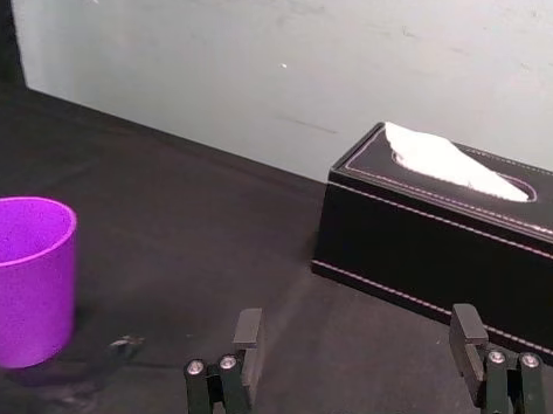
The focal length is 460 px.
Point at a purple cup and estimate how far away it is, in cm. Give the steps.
Location: (11, 242)
Edge pixels: (13, 198), (13, 367)
Apparent span = 367 - 198 = 169 px
Actual span ≈ 9.5 cm
Distance = focal length * actual span / apparent span = 460 * 9.5 / 169 = 25.9 cm
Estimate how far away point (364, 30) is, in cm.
67.9
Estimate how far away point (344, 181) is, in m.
0.328
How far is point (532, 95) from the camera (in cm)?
62.3
